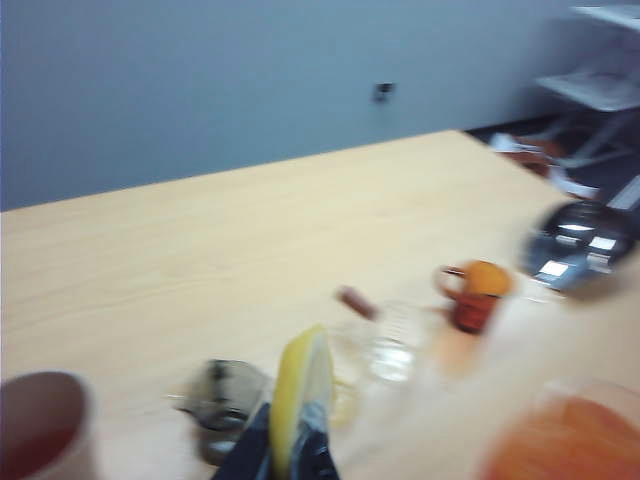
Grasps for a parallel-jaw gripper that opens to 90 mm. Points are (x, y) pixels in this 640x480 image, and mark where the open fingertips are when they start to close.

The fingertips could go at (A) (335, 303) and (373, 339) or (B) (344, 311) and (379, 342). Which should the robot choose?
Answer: A

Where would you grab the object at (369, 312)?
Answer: [[325, 299], [388, 341]]

